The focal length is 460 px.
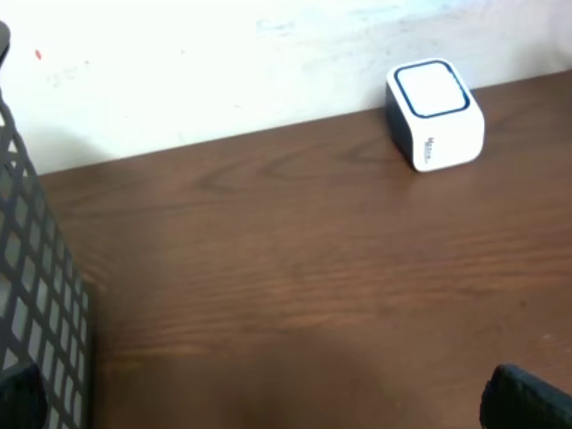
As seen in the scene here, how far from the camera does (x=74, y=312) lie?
0.366 m

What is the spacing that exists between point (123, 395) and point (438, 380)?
268 mm

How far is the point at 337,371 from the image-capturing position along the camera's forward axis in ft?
1.286

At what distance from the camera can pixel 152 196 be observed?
592mm

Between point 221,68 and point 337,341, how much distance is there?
39.1 centimetres

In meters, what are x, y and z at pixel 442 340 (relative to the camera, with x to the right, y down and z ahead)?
(0.136, 0.110, 0.405)

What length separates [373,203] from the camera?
21.32 inches

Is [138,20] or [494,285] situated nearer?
[494,285]

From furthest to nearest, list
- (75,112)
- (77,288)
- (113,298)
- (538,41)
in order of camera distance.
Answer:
(538,41), (75,112), (113,298), (77,288)

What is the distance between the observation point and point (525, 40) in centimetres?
66.8

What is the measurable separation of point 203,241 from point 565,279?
0.366 meters

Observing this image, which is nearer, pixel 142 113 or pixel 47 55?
pixel 47 55

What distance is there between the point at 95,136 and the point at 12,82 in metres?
0.122

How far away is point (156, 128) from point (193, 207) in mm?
158

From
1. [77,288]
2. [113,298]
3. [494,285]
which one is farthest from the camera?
[113,298]

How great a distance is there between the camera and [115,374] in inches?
16.06

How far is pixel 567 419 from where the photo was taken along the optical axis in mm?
72

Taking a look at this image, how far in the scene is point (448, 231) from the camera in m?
0.498

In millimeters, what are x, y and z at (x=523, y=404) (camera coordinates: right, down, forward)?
(42, 34, 83)

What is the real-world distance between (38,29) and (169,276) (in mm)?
343

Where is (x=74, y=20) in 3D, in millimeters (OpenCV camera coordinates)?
(-255, -234, 543)

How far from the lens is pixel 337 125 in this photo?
2.184 ft
